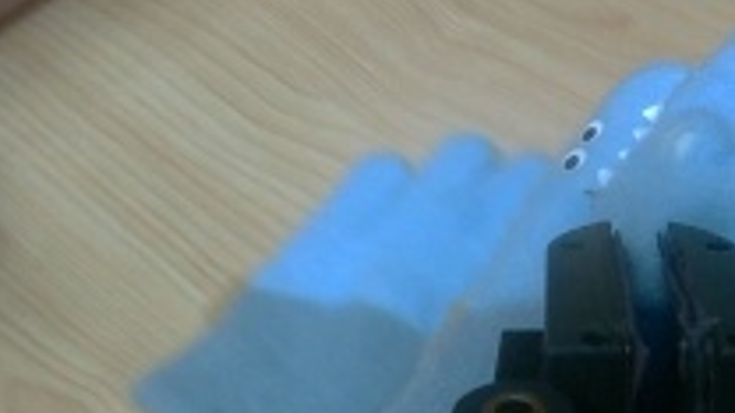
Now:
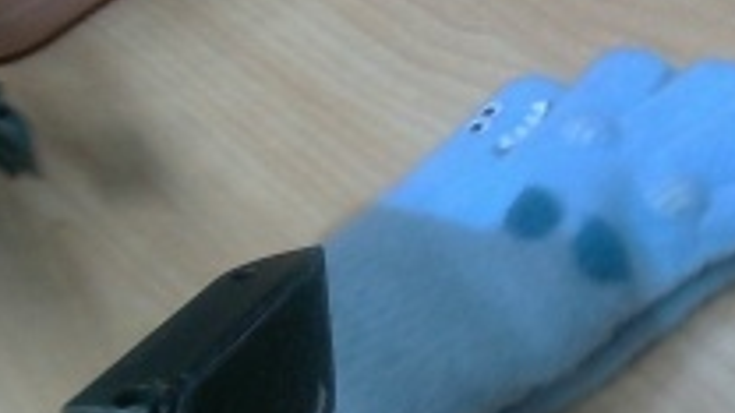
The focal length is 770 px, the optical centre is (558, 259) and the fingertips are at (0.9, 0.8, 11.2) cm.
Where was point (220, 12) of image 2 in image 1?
[75, 69]
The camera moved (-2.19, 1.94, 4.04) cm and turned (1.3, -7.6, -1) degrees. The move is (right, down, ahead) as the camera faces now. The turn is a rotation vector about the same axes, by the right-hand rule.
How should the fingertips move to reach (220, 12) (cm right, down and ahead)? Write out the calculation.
Same point in image 1: (75, 69)
Lens distortion: small
With the camera's turn undone = (75, 69) rotated by (-1.3, 7.6, 1) degrees = (212, 93)
Disparity in y = 93 − 12 = 81 px
Pixels from centre = 93 − 259 = -166 px
Depth = (focal length × move down − pixels from centre × move ahead) / disparity = (770 × 1.94 − (-166) × 4.04) / 81 = (1493.8 − (-670.64)) / 81 = 2164.44 / 81 = 26.7 cm
Right of the camera ≈ -11.8 cm
Down from the camera ≈ -8.7 cm
Offset = (right, down, depth) − fingertips = (-11.8, -8.7, 26.7) − (0.9, 0.8, 11.2) = (-12.7, -9.5, 15.5) cm
Between the fingers? no
